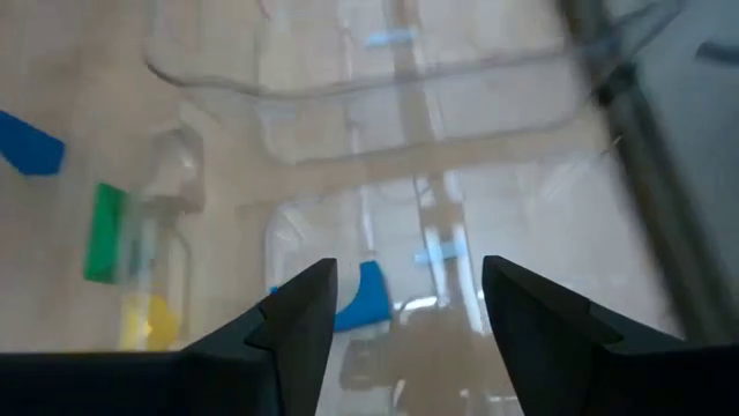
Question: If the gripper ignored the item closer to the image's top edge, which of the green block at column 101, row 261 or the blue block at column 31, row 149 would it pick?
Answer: The green block

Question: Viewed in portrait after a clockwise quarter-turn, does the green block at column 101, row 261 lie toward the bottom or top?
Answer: Top

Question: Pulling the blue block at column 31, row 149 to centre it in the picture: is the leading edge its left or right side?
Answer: Right

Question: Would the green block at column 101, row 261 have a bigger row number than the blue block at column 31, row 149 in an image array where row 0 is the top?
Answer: Yes

